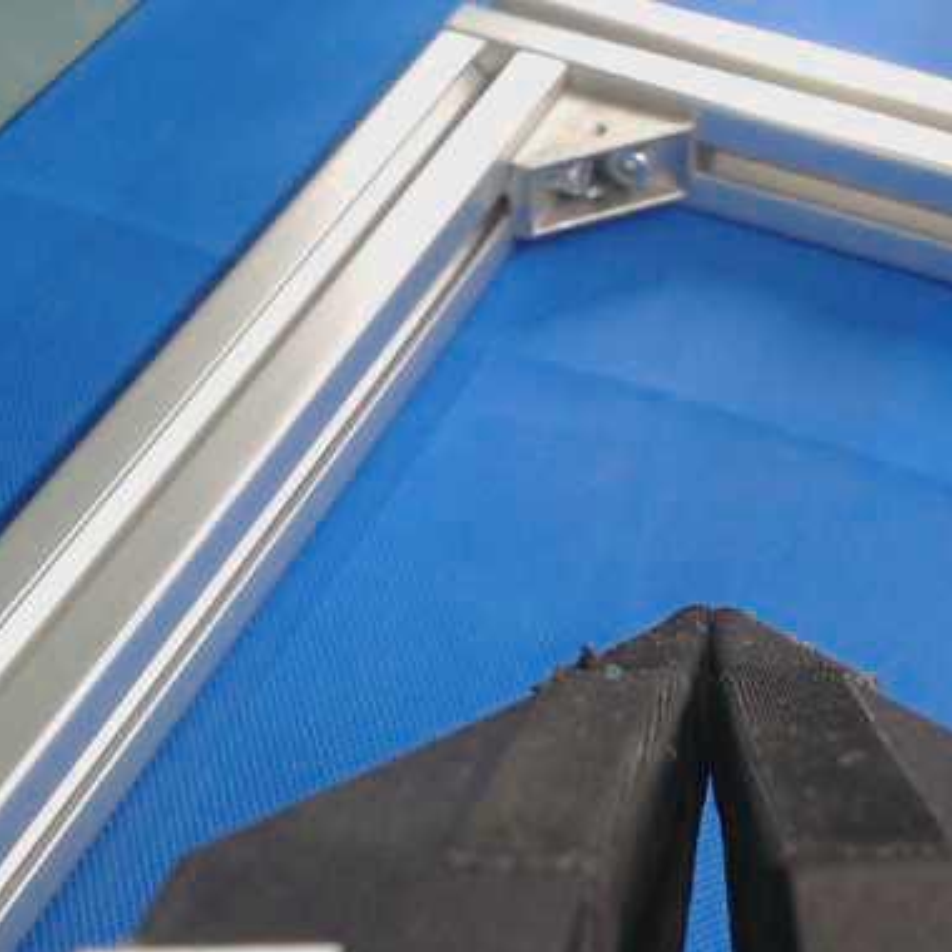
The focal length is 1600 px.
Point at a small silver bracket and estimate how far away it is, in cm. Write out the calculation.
Position in the image: (602, 161)
Opposite edges: (512, 165), (687, 165)
Size in pixels = 687 - 512 = 175 px
Physical size ≈ 4.0 cm
Distance from the camera = focal length * physical size / size in pixels = 1600 * 4.0 / 175 = 36.6 cm
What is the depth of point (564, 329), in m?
0.330
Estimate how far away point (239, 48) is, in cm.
38.7
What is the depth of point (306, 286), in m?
0.312
